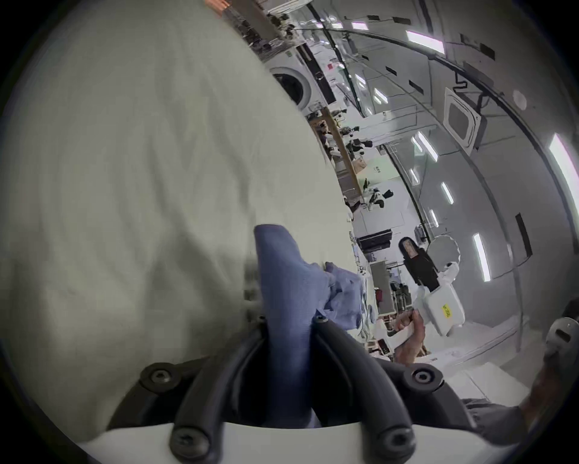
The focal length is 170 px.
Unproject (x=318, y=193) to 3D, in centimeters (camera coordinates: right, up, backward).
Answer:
(8.7, 12.0, -51.1)

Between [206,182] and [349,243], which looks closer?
[206,182]

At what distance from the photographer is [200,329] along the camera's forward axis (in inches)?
3.84

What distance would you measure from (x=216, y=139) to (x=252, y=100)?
0.673 ft

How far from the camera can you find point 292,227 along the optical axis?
0.274 metres

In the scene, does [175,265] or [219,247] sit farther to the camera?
[219,247]

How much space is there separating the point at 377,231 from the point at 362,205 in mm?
1192

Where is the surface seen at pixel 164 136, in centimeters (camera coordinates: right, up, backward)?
(-10.2, 7.8, -10.1)

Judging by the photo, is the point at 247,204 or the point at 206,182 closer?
the point at 206,182

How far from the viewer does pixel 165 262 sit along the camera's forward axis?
8.9cm

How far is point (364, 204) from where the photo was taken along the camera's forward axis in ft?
13.632

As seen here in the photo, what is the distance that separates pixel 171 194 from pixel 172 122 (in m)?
0.073

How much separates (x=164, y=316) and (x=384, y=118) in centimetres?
780.7

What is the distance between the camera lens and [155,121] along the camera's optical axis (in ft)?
0.303

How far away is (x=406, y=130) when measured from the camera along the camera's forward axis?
17.107 feet

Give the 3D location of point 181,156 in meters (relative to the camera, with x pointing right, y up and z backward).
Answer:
(-0.090, 0.063, -0.116)

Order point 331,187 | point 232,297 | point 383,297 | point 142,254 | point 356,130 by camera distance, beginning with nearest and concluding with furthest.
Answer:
1. point 142,254
2. point 232,297
3. point 331,187
4. point 383,297
5. point 356,130

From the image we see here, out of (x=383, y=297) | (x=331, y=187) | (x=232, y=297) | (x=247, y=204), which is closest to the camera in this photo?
(x=232, y=297)

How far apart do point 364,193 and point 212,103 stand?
14.876ft

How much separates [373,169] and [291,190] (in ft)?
18.801

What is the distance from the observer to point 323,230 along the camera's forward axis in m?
0.448

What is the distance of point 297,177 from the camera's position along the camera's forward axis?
0.378m

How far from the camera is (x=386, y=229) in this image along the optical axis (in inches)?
187.64
